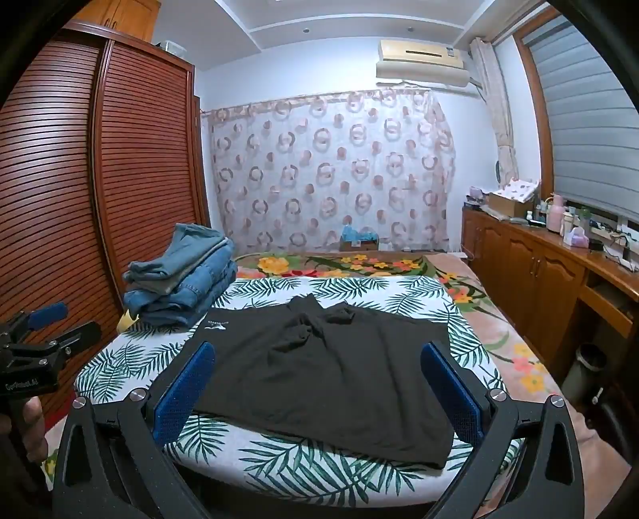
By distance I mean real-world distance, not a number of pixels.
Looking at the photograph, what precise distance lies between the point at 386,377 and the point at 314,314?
148 mm

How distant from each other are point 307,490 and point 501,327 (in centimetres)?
79.6

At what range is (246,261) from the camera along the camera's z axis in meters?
1.328

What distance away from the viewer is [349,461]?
14.8 cm

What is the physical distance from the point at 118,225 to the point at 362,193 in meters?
1.791

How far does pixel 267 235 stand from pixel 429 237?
4.749 ft

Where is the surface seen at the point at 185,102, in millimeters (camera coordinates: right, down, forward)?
(-738, -1032, 1055)

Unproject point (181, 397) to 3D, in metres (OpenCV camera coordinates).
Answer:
(-0.048, 0.043, 0.076)

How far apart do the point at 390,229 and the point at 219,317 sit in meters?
1.934

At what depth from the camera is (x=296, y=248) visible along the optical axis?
7.392 ft

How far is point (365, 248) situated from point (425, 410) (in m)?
1.809

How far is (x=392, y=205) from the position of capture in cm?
198.6

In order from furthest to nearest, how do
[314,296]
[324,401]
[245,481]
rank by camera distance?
[314,296] > [324,401] > [245,481]

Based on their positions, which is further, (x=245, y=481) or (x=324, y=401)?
(x=324, y=401)

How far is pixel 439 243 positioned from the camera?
1985 mm

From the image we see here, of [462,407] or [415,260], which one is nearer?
[462,407]

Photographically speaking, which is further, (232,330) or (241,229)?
(241,229)

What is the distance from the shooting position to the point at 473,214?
5.532 feet

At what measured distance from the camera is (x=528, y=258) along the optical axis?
3.406ft

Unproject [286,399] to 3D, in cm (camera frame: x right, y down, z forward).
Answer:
(-2.4, 11.0, 21.5)

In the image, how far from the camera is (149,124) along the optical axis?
2.730ft

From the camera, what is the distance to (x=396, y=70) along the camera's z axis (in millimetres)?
1475

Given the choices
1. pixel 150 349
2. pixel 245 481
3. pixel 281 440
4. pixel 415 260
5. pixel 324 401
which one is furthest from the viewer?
pixel 415 260
